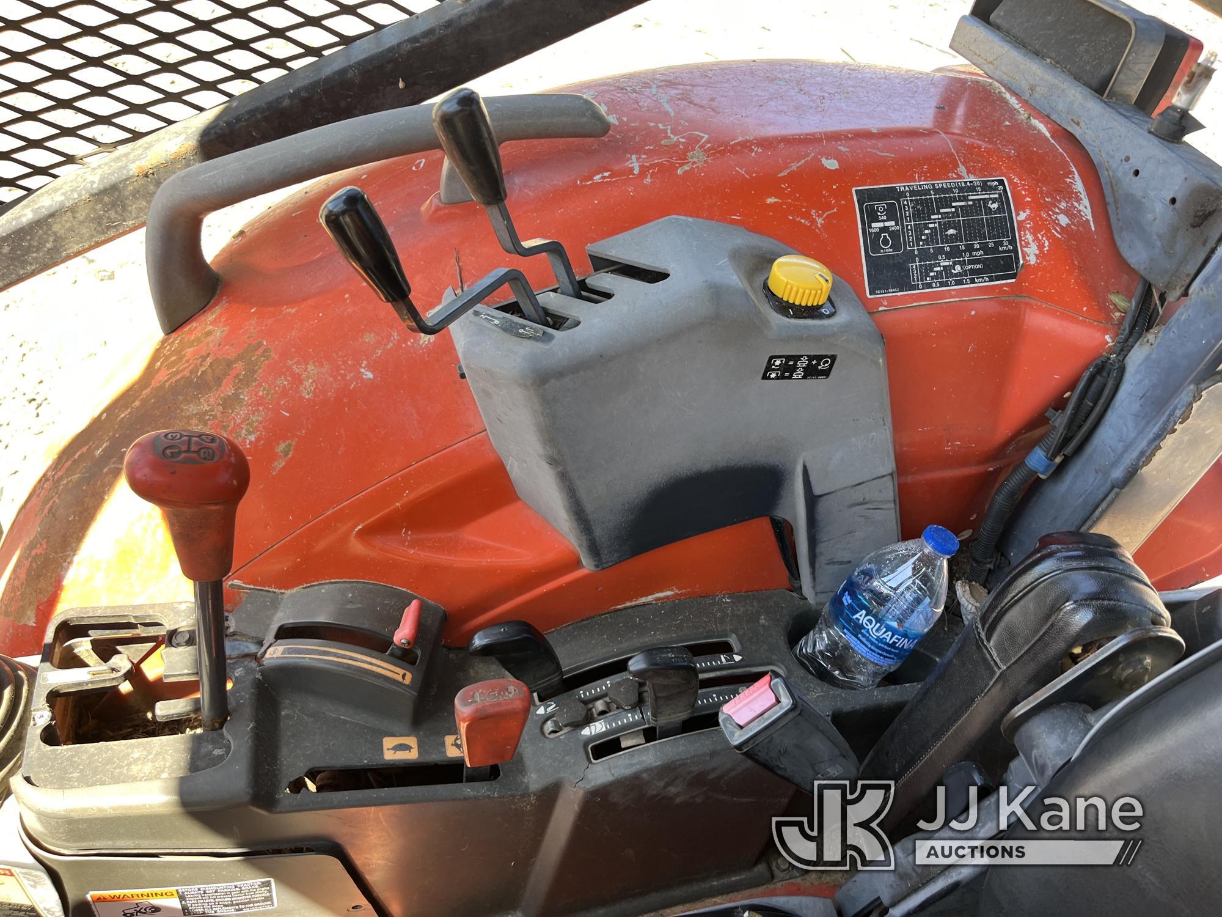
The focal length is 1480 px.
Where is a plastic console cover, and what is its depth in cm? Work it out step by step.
Position in the image: (691, 403)
Edges: (457, 345), (893, 458)
Apparent size = √((893 − 457)² + (458 − 345)²) = 450 px
True size ≈ 36.5 cm
Distance = focal length × true size / apparent size = 1480 × 36.5 / 450 = 120.0 cm
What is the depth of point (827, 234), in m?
1.30
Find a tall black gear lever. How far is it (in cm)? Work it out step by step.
Position in the image: (388, 270)
Edges: (318, 216), (545, 321)
Apparent size = √((545 − 318)² + (321 − 216)²) = 250 px
True size ≈ 17.3 cm
Distance = focal length × true size / apparent size = 1480 × 17.3 / 250 = 102.4 cm
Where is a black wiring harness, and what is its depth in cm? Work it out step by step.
Position in the image: (1064, 427)
Edges: (966, 576), (1157, 294)
Apparent size = √((1157 − 966)² + (576 − 294)²) = 341 px
True size ≈ 30.0 cm
Distance = focal length × true size / apparent size = 1480 × 30.0 / 341 = 130.2 cm
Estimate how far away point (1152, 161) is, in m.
1.29
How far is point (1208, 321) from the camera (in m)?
1.21
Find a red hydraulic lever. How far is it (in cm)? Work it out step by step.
Position in the image: (197, 530)
Edges: (182, 430), (223, 721)
Apparent size = √((223 − 182)² + (721 − 430)²) = 294 px
True size ≈ 21.8 cm
Distance = focal length × true size / apparent size = 1480 × 21.8 / 294 = 109.7 cm
